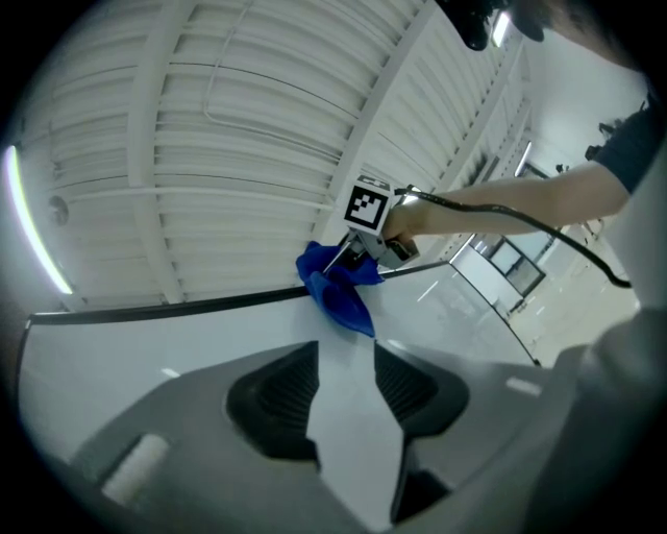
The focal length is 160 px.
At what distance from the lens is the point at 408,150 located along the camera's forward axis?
1351 mm

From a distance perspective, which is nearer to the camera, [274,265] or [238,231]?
[238,231]

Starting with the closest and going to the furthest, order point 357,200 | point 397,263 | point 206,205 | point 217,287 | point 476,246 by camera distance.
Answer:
point 357,200
point 397,263
point 206,205
point 217,287
point 476,246

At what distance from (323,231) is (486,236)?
5418 millimetres

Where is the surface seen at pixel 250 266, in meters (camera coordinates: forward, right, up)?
(1.515, -0.950, 0.001)

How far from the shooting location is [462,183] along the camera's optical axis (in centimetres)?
226.5

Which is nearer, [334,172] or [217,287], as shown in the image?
[334,172]

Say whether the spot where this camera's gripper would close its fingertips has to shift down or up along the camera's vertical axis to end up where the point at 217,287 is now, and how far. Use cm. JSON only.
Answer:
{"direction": "down", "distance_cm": 17.4}

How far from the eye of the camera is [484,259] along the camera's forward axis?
3.872 metres

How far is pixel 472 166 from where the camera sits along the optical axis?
2058 millimetres

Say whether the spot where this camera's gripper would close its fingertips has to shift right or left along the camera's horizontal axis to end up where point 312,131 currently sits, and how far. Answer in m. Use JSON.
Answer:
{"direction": "left", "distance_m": 0.219}

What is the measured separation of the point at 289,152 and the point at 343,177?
447mm

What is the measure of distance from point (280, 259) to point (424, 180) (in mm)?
2064

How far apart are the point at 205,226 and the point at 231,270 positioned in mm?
550

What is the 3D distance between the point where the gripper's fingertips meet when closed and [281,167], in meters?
1.277

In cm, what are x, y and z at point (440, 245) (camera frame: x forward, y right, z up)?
(336.2, 233.1, 49.7)

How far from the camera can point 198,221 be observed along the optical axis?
0.951 metres

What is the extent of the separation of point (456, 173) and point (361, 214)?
2.534 m

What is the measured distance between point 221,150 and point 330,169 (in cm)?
82.5

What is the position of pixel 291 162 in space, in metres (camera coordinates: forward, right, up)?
(1.014, -0.372, 0.774)

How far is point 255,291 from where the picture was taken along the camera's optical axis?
70.63 inches

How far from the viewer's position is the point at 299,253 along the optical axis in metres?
1.723

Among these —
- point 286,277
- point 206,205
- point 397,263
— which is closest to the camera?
point 397,263

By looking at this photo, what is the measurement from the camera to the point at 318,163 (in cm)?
110.7

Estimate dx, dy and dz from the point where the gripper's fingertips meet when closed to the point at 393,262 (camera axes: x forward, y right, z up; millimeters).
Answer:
(153, 81, 61)

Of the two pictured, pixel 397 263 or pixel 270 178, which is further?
pixel 270 178

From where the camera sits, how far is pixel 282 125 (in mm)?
810
